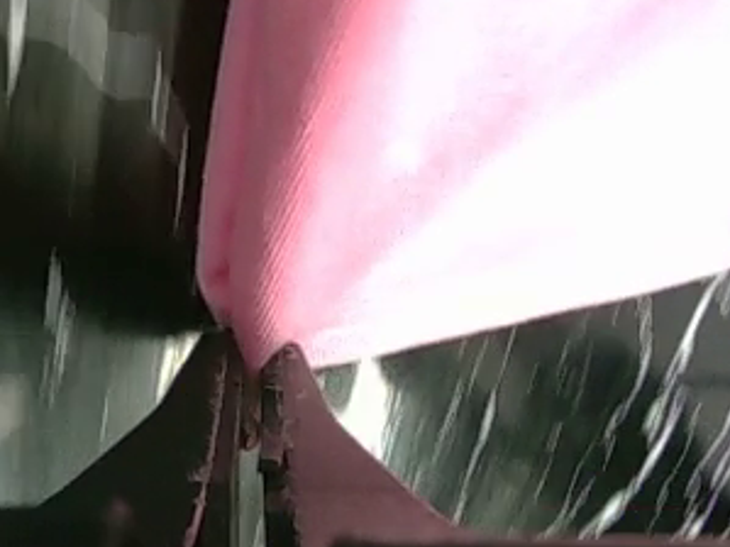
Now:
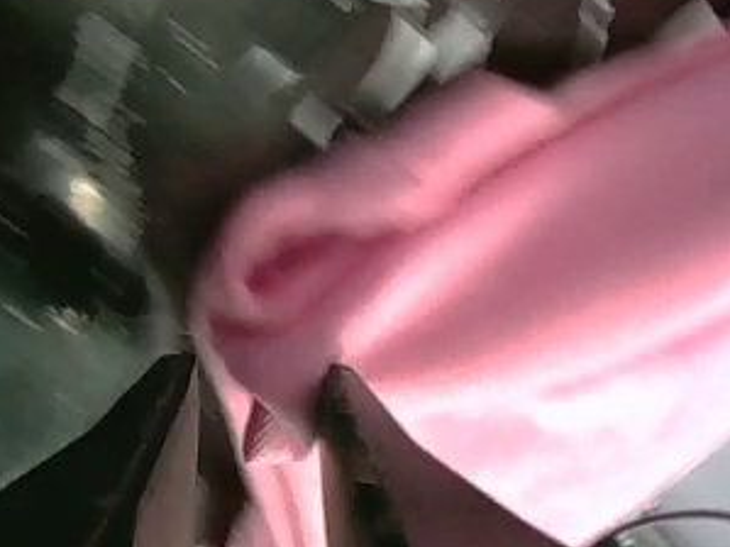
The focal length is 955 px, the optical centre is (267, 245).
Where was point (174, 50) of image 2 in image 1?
moved
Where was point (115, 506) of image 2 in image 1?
on the gripper
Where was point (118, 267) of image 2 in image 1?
moved
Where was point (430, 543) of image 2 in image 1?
on the gripper
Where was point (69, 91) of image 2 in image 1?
moved
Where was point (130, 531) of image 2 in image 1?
on the gripper
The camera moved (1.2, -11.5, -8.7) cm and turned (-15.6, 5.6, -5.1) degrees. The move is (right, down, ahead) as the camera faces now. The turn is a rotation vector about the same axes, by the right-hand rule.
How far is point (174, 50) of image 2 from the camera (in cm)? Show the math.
Same point in image 1: it moved, so can't triangulate
Depth ≈ 10.7 cm
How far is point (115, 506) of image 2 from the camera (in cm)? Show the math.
Same point in image 1: it moves with the camera, so can't triangulate
Depth ≈ 8.6 cm
